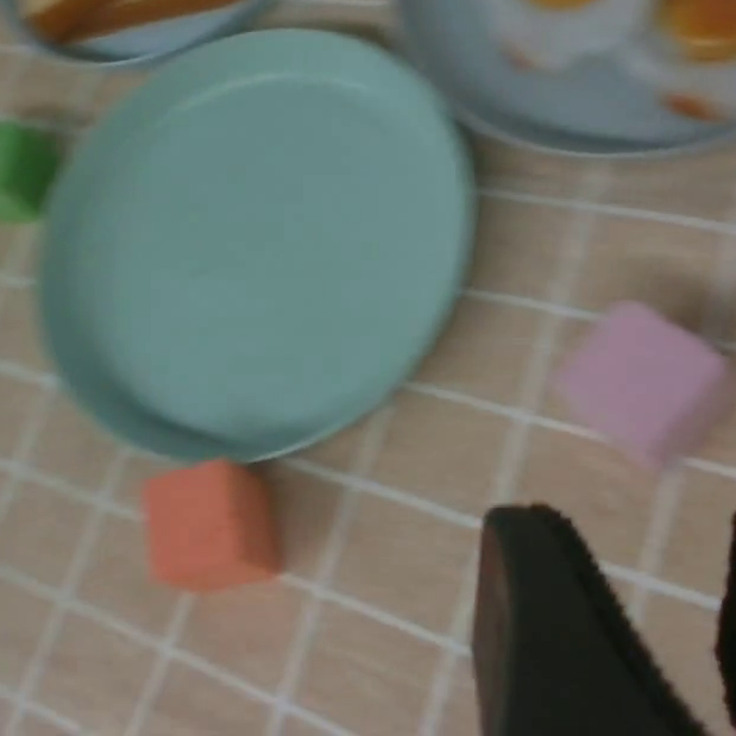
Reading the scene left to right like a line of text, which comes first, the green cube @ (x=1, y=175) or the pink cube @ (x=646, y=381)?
the green cube
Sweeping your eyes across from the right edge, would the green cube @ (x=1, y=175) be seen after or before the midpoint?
after
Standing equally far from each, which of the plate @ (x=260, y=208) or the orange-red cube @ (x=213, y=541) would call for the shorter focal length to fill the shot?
the plate
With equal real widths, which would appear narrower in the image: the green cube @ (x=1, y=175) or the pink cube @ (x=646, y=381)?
the green cube
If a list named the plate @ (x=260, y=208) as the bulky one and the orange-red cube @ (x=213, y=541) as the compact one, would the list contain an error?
no
